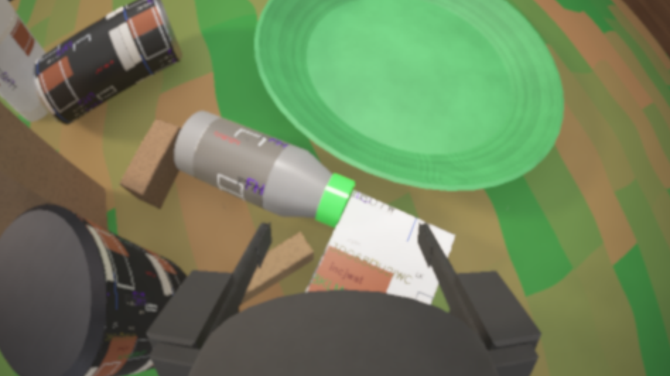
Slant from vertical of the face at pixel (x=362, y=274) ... 90 degrees
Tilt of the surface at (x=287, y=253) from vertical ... 90 degrees
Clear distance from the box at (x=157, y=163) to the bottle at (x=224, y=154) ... 1.0 centimetres
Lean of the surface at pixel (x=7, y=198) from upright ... 0 degrees
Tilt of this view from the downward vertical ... 22 degrees
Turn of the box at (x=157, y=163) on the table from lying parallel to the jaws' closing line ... 72 degrees
